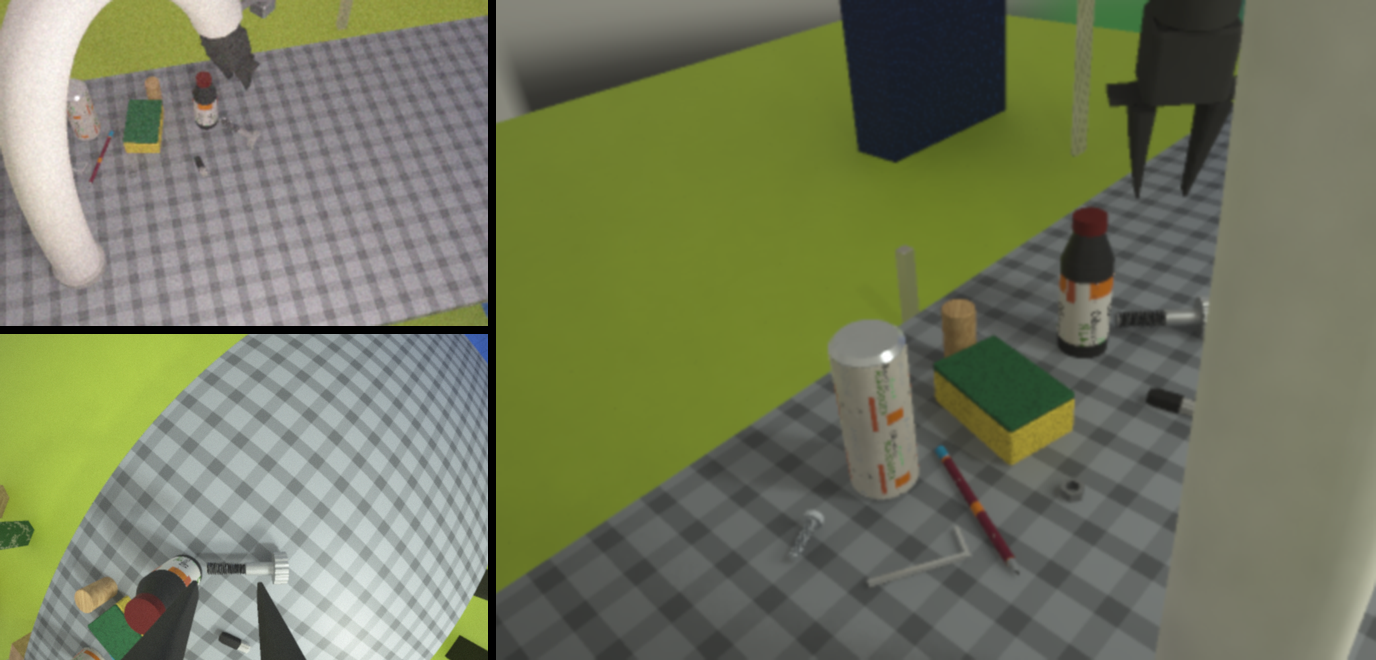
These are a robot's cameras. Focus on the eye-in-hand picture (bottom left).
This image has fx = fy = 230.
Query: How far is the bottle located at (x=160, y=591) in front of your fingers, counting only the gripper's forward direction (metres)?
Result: 0.022 metres.
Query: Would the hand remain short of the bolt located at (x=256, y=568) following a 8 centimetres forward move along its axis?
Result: Yep.
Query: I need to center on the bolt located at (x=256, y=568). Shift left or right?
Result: Right.
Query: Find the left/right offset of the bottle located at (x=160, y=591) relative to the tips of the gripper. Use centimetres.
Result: Left by 5.5 centimetres.
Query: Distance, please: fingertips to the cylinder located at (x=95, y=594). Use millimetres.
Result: 192 millimetres.
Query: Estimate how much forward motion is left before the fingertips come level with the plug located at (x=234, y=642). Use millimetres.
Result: 92 millimetres.
